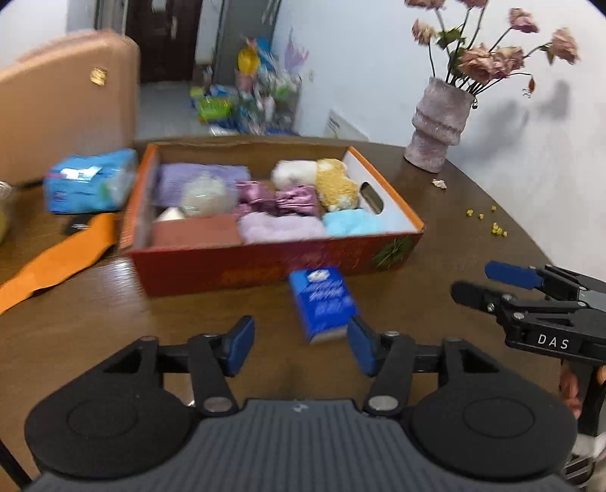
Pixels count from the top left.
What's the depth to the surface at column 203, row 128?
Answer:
2.262 m
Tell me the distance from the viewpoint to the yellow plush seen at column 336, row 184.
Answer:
0.383 m
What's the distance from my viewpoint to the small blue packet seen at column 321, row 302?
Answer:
0.262 m
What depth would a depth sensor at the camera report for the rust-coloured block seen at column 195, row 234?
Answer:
0.281 m
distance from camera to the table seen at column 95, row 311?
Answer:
0.223 m
